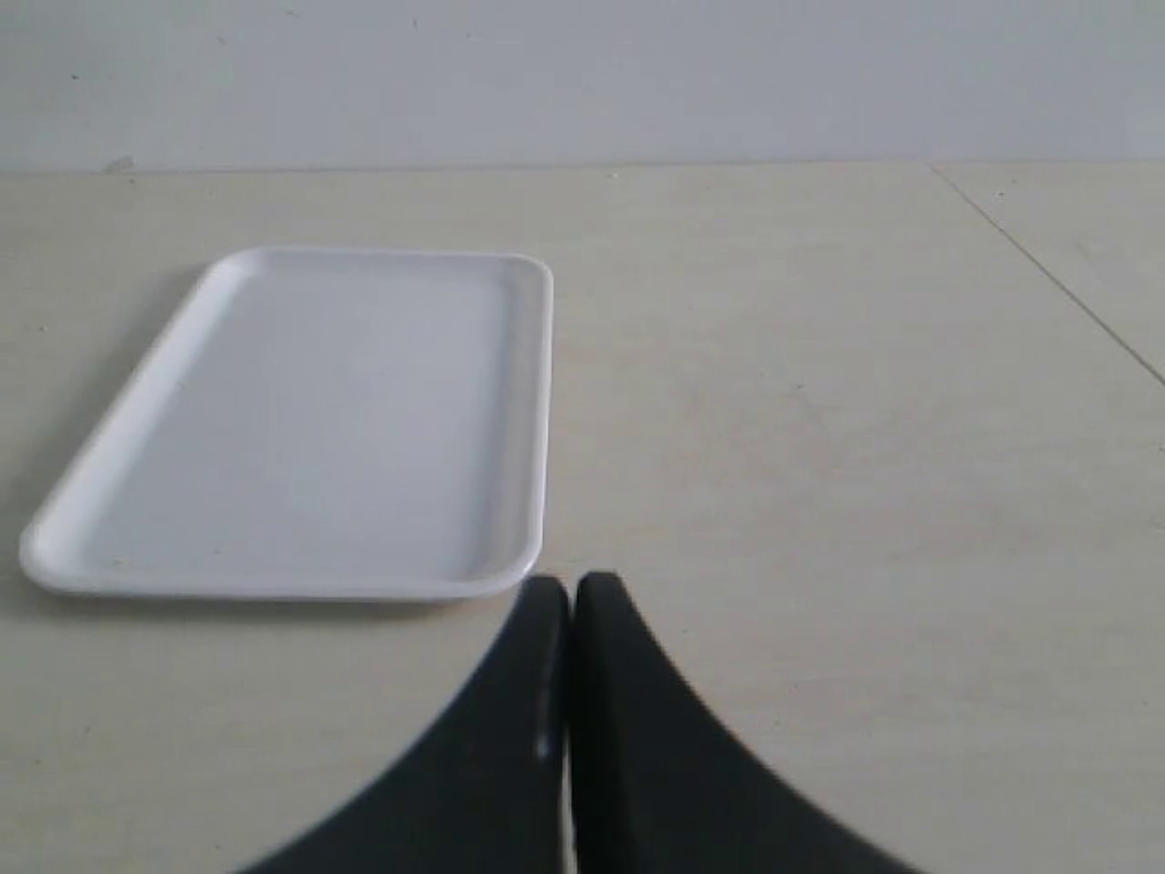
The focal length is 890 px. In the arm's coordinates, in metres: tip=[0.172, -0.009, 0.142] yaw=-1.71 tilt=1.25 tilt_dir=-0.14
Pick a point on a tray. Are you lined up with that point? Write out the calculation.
Tray: at (324, 432)
Going straight down, the gripper lands: below the picture
Offset right in the picture ≈ -0.112 m
Offset up in the picture ≈ 0.237 m
Picture right, in the arm's axes = (cos(yaw), sin(yaw)) = (cos(-1.71), sin(-1.71)) = (-0.139, -0.990)
Picture up, in the arm's axes = (-sin(yaw), cos(yaw)) = (0.990, -0.139)
Move = offset right × picture right + offset up × picture up = -0.112 × (-0.139, -0.990) + 0.237 × (0.990, -0.139) = (0.250, 0.078) m
New position = tip + move = (0.172, -0.009) + (0.250, 0.078) = (0.422, 0.069) m
Distance to move = √(0.250² + 0.078²) = 0.262 m
Lined up (within 0.02 m)? 0.262 ≥ 0.02, so no
